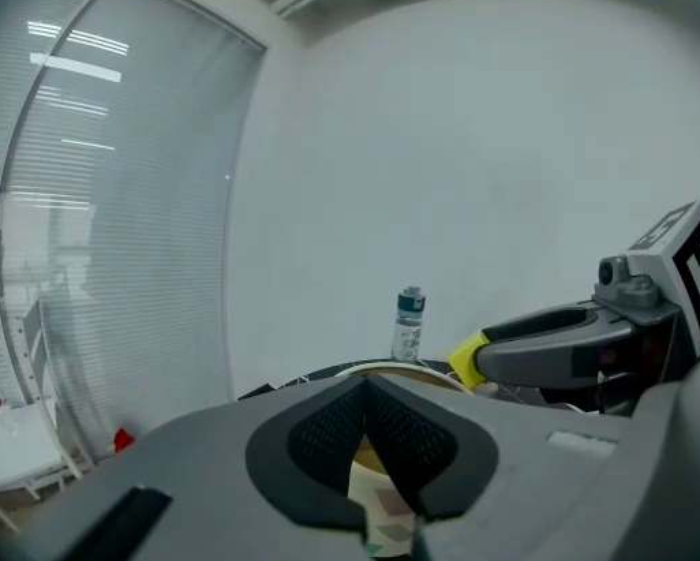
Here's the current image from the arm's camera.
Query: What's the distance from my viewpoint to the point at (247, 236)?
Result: Approximately 1108 millimetres.
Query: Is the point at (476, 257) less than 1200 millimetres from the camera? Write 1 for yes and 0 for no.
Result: 1
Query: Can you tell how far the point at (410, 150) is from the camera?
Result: Maybe 728 millimetres.
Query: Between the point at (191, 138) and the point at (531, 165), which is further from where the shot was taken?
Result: The more distant is the point at (191, 138).
